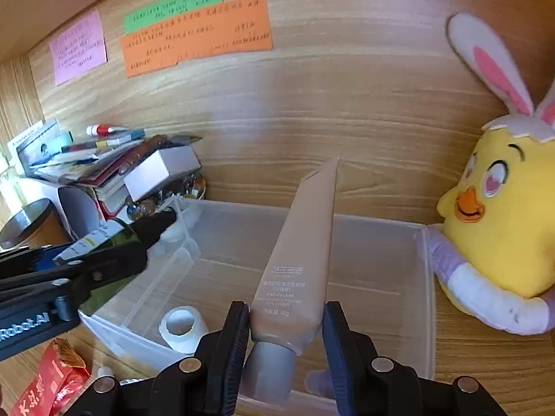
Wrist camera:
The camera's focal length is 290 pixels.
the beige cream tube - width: 3 centimetres
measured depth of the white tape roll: 23 centimetres
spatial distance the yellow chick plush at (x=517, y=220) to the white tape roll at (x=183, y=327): 27 centimetres
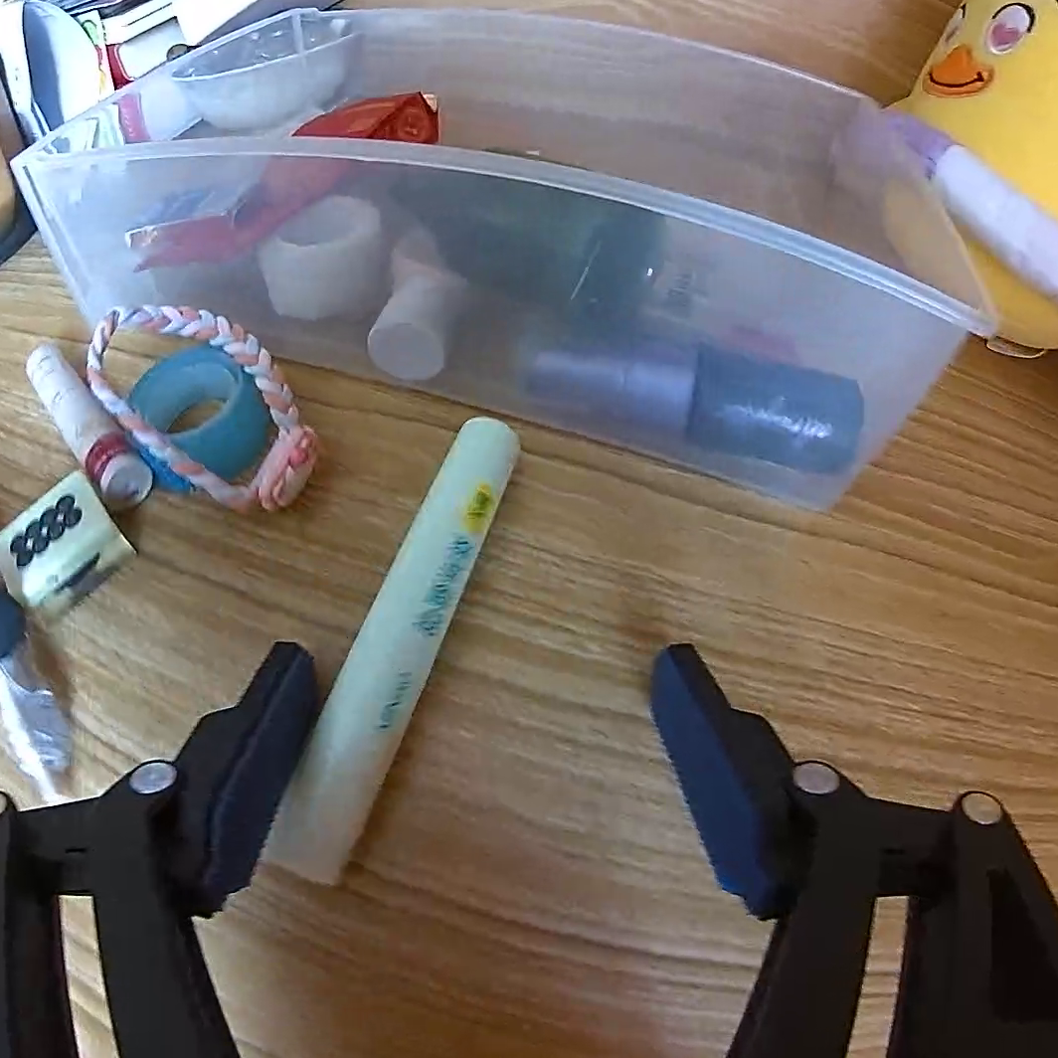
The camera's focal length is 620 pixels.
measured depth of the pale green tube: 12 centimetres
